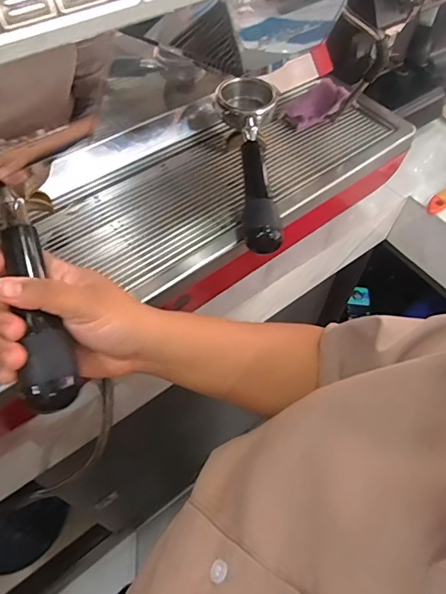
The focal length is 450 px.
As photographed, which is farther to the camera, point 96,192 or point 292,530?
point 96,192

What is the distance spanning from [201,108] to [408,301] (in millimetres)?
808

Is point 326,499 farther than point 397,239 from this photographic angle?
No

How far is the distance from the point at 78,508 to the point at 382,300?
0.941m

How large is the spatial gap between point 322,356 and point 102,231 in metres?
0.262

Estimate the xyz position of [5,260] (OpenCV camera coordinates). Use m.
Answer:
(-0.151, -0.027, 0.317)

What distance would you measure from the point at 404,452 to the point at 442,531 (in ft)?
0.162

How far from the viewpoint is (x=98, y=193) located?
491mm

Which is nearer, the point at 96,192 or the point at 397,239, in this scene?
the point at 96,192

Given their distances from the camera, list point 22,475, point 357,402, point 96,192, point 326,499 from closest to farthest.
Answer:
1. point 326,499
2. point 357,402
3. point 96,192
4. point 22,475

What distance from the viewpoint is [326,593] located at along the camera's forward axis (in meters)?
0.228

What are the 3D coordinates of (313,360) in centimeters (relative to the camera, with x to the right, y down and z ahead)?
(8.1, 5.5, 40.8)

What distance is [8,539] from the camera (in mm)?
1076

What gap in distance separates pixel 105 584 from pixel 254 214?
1.271 metres

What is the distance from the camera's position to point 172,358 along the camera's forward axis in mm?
362

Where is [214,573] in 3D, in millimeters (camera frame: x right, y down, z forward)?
(-5, 157, 278)

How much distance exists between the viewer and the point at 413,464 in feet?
0.807

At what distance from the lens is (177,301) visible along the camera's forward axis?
45.8 centimetres

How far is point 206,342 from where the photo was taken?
37.0 cm

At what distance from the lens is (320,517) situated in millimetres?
262

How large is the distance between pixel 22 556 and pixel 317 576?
1098mm

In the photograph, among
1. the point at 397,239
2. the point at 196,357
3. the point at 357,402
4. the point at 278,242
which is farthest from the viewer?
the point at 397,239

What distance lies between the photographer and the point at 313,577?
0.787ft
